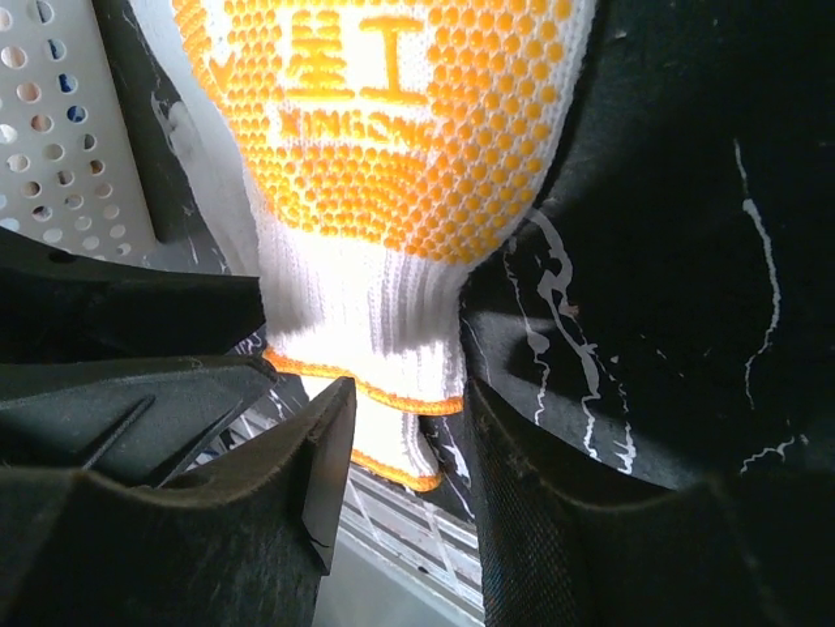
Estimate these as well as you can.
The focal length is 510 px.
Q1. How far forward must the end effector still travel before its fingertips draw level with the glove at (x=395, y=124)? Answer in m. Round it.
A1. Around 0.03 m forward.

